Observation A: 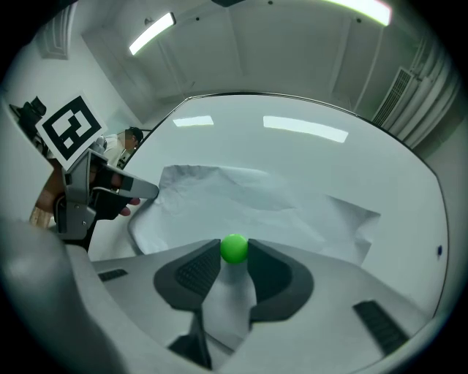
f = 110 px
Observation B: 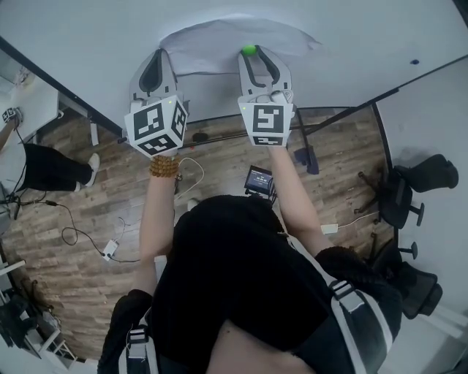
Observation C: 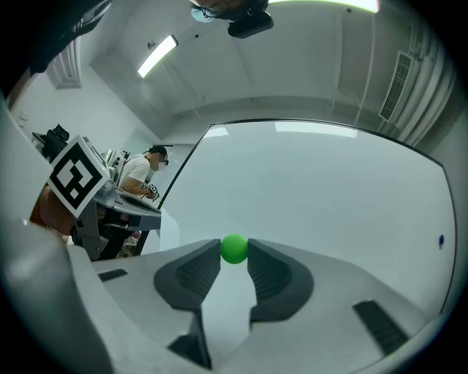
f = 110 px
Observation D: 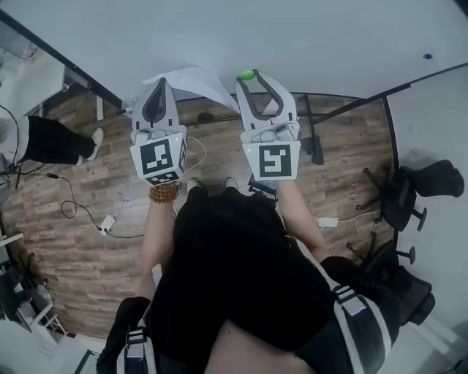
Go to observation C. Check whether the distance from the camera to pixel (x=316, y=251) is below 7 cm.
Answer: Nope.
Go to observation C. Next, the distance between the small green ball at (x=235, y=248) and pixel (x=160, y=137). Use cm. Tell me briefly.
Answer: roughly 371 cm
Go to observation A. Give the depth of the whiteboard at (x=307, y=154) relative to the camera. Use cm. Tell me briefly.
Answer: Around 16 cm.
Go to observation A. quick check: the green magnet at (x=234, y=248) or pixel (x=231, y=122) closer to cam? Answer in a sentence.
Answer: The nearer one is the green magnet at (x=234, y=248).
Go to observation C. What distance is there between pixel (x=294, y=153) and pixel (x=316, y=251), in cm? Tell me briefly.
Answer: Close to 25 cm.
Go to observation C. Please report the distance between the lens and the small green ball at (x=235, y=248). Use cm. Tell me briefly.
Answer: Around 10 cm.
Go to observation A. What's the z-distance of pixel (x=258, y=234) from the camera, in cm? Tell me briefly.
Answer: Around 12 cm.
